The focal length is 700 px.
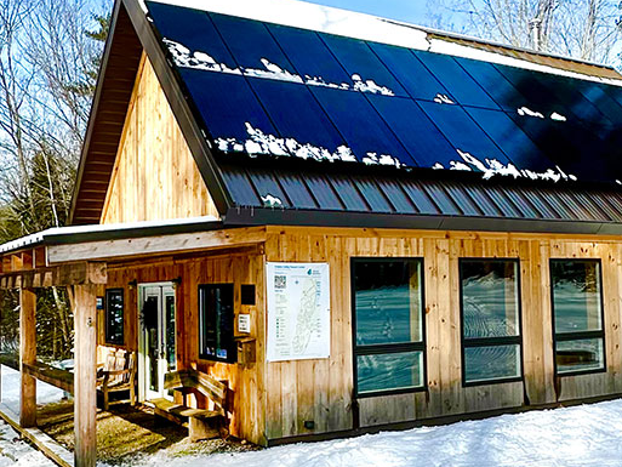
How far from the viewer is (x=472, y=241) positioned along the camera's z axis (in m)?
7.84

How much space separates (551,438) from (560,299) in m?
2.33

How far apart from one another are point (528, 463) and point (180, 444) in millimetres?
3508

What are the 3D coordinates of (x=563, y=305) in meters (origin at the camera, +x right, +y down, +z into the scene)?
(3.09, 0.88, 8.35)

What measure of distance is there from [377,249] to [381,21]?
4878mm

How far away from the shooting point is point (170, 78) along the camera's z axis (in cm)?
757

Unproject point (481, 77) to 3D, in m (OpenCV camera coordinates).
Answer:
(2.51, -2.28, 10.16)

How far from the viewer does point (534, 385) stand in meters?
8.03

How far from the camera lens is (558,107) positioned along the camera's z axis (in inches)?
405

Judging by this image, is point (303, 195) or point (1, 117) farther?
point (1, 117)

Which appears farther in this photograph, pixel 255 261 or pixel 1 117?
pixel 1 117

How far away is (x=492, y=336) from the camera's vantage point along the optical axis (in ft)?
25.7

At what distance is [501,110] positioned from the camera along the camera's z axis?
942cm

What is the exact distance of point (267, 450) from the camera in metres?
6.42

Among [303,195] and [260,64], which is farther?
[260,64]

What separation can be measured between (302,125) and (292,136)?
0.29 metres

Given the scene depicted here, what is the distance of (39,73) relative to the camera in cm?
2085

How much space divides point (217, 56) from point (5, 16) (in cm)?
1551

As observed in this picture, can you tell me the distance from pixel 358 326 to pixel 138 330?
4.13 m

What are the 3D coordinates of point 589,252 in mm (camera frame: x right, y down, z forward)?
(3504, 246, 8584)

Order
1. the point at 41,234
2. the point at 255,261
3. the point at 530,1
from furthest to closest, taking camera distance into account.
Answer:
the point at 530,1 > the point at 255,261 > the point at 41,234

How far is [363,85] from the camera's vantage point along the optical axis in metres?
8.63

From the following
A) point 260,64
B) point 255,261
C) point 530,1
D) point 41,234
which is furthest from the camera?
point 530,1
